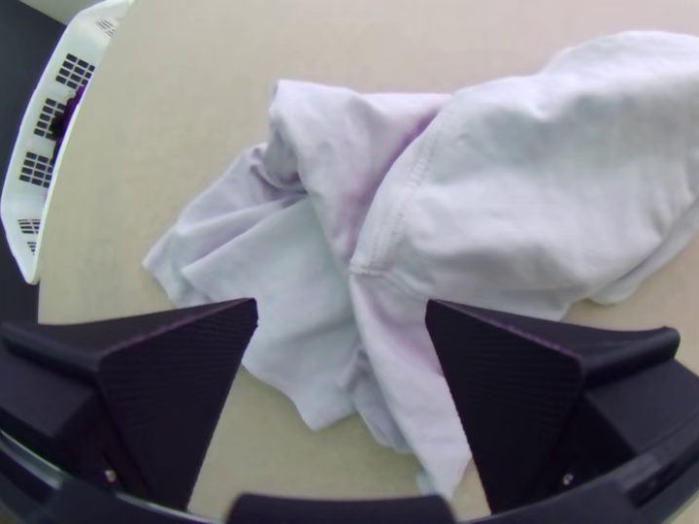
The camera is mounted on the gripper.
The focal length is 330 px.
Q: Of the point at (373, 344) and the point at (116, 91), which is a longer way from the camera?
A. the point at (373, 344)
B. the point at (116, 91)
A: B.
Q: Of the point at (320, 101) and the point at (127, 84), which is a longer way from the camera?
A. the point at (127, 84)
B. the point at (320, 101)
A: A.
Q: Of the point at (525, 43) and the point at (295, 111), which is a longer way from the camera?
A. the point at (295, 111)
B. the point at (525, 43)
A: B.
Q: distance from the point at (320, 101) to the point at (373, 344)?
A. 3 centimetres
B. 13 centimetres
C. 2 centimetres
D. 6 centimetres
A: B.
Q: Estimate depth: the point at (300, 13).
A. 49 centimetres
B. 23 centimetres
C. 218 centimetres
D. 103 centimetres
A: B.
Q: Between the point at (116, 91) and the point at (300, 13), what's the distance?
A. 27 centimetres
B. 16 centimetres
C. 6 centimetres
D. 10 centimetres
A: A.
